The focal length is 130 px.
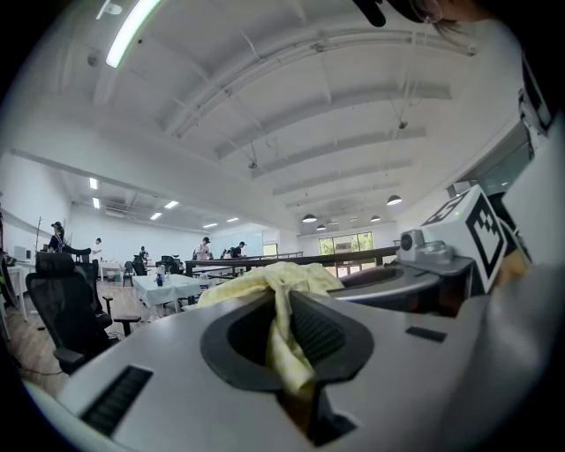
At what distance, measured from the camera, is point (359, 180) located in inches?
177.84

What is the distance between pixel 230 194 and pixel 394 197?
16.474 feet

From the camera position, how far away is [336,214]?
222.80 inches

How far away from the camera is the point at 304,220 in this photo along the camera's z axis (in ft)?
15.756

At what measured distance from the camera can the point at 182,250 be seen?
4894mm

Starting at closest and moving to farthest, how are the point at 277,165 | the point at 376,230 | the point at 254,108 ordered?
the point at 254,108
the point at 277,165
the point at 376,230

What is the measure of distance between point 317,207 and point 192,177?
16.901 ft

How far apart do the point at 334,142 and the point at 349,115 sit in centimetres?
91.9

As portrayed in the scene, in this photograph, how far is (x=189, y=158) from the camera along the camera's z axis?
238.4cm

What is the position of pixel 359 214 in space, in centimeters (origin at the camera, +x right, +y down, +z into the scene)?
(356.8, -51.6, 539.4)

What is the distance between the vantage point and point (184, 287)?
4.022ft

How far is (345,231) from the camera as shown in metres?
5.469

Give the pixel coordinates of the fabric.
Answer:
[281,301]

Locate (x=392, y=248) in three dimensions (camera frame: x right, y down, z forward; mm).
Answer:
(975, 199, 939)

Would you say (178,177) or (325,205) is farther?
(325,205)

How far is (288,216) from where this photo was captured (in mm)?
6360

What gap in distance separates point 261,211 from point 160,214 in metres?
4.178

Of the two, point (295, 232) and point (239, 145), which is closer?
point (239, 145)
